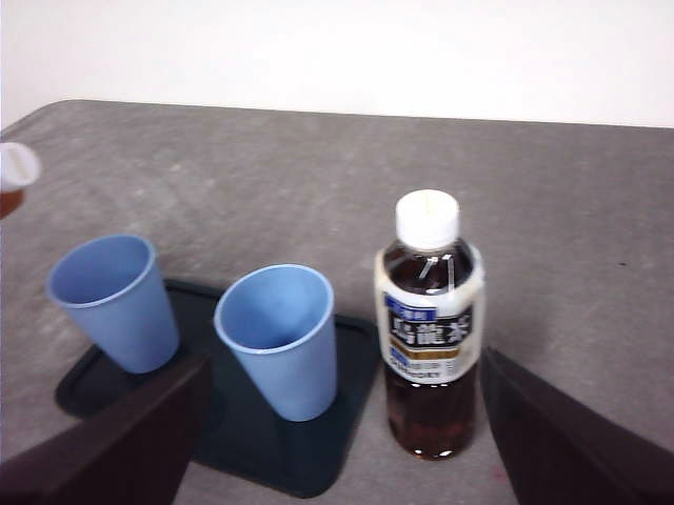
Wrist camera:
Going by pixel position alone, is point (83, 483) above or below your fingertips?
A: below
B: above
A
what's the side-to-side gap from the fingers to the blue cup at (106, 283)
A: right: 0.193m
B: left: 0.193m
B
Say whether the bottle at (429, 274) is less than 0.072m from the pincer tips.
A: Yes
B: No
B
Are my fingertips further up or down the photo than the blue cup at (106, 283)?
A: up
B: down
B
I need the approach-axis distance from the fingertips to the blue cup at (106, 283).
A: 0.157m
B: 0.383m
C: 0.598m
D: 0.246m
D
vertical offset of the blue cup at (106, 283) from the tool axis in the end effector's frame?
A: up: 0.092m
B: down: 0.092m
B
